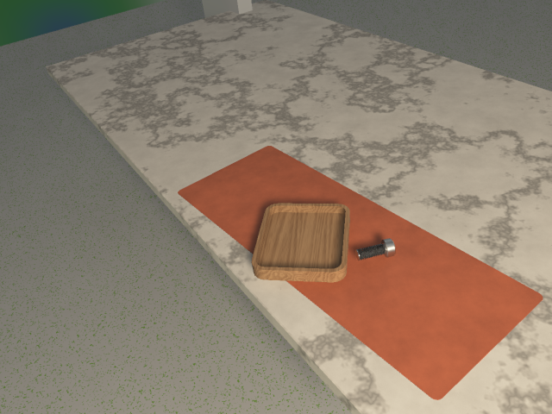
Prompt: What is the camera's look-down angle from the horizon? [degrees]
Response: 37

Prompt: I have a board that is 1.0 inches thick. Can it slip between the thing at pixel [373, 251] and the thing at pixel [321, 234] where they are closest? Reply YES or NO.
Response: NO

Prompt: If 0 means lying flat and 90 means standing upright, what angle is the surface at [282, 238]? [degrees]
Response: 0

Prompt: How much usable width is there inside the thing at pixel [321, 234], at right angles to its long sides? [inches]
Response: 5.7

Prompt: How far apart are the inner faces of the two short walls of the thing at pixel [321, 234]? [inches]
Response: 6.6

